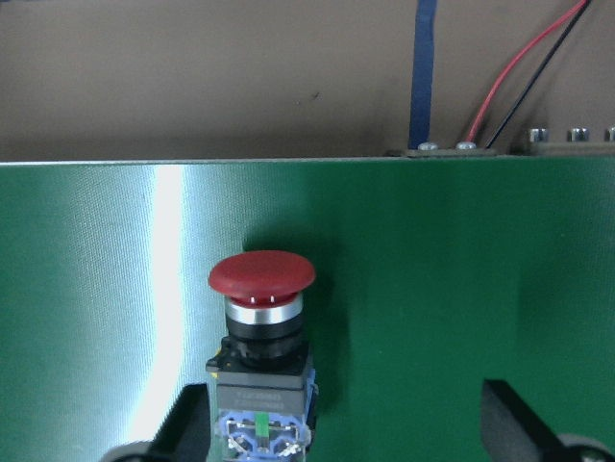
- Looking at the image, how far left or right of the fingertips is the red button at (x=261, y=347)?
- Looks like 28 mm to the left.
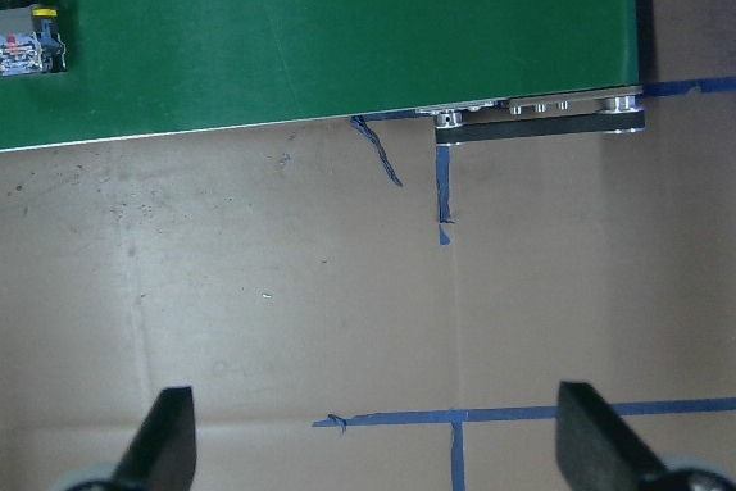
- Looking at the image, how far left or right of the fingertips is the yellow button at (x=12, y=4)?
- Looks like 208 mm to the left.
